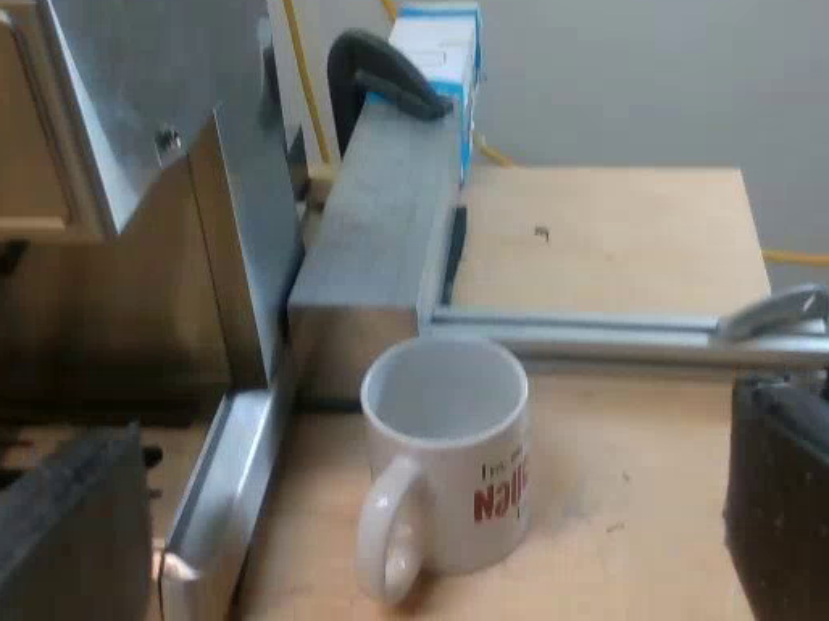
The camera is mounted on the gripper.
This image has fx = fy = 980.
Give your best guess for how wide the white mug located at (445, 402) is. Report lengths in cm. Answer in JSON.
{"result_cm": 7.7}
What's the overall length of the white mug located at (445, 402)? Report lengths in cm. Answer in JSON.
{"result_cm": 11.6}
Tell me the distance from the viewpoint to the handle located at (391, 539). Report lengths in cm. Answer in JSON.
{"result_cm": 48.1}
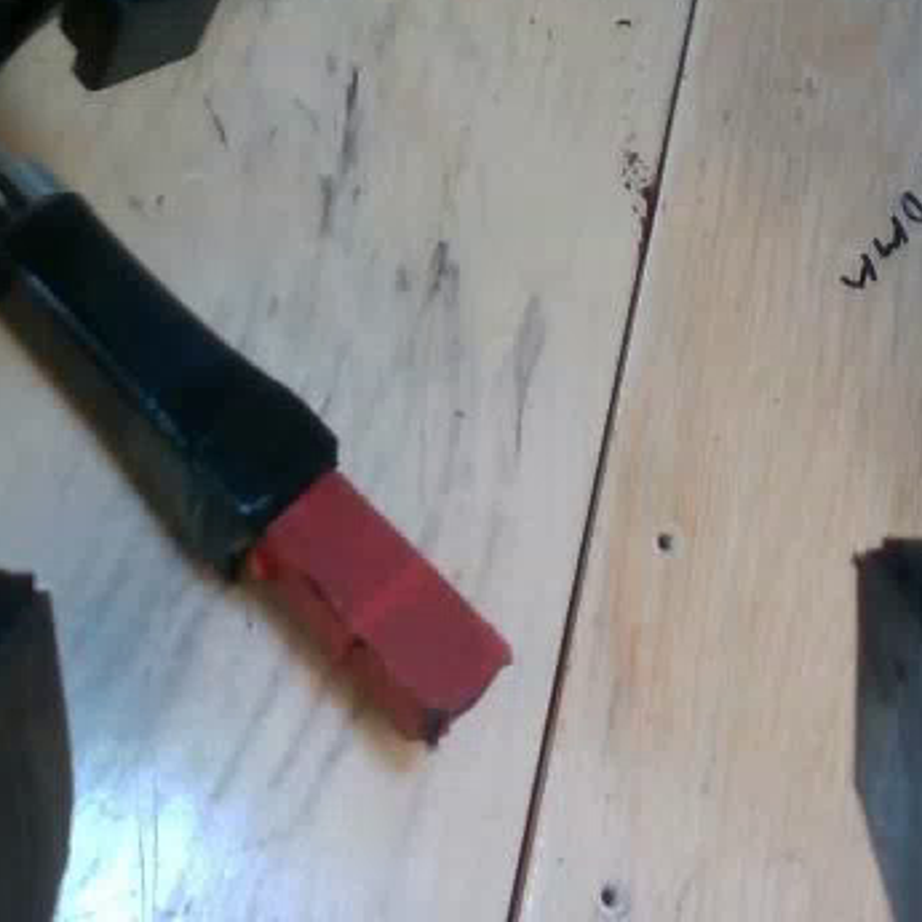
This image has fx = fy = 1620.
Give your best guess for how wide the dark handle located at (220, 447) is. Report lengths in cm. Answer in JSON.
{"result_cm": 2.6}
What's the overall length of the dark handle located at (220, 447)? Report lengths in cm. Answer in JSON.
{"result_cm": 7.1}
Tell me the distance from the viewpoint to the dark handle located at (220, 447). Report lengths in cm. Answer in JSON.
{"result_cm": 28.0}
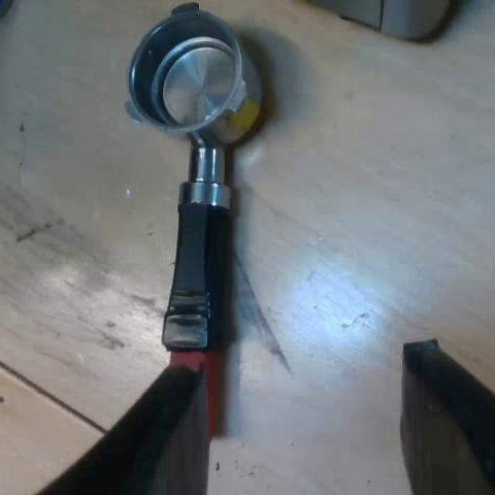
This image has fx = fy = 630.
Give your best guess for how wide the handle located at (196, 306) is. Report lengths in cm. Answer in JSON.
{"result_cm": 2.5}
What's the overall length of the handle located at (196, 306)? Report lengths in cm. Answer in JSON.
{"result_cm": 7.0}
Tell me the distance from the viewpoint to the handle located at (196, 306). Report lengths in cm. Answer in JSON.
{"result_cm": 30.3}
